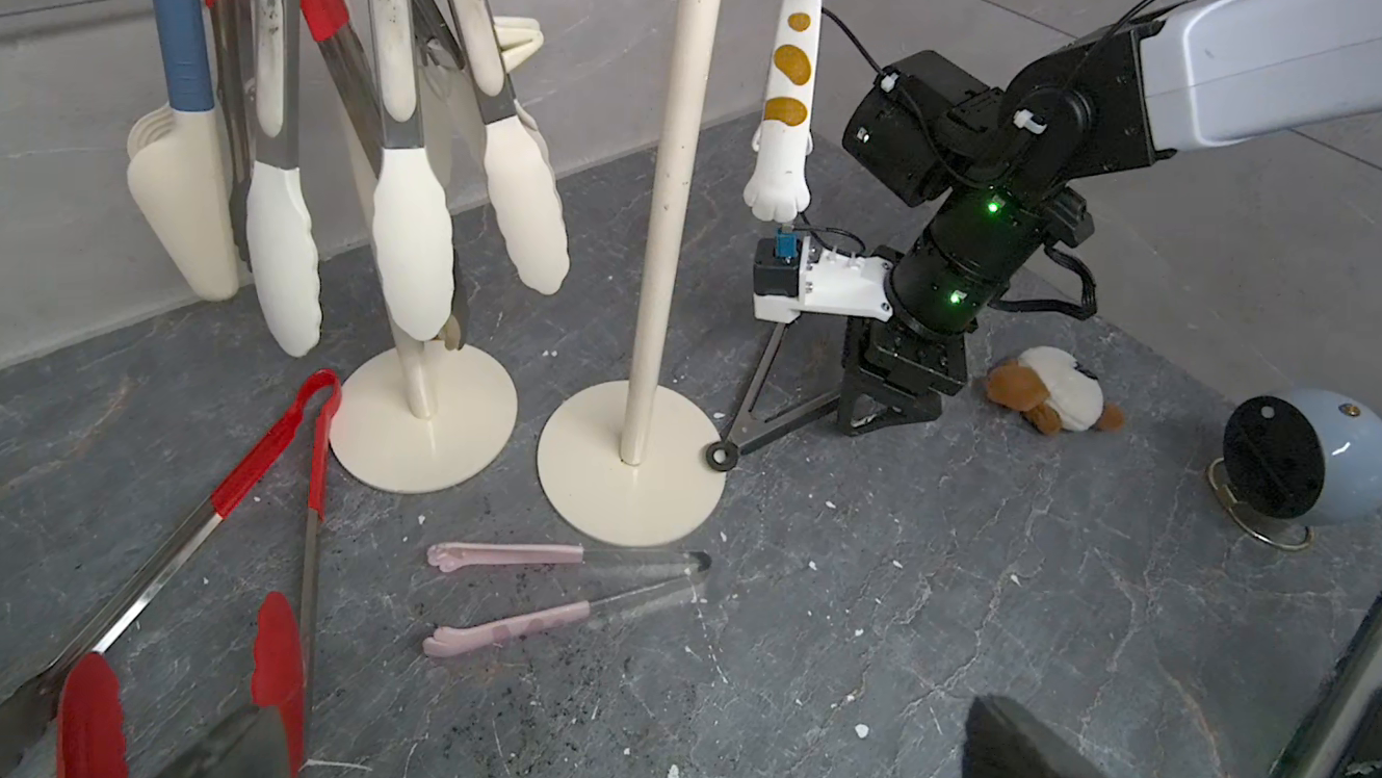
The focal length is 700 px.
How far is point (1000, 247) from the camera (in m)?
0.39
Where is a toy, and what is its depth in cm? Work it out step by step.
Pixel: (1036, 384)
Opposite edges: (1005, 361), (1112, 430)
Size in pixels = sqrt((1112 - 1005)^2 + (430 - 361)^2) = 127 px
Actual size ≈ 9.8 cm
Depth = focal length * actual size / size in pixels = 700 * 9.8 / 127 = 54.0 cm
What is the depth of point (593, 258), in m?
0.68
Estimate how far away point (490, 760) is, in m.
0.38
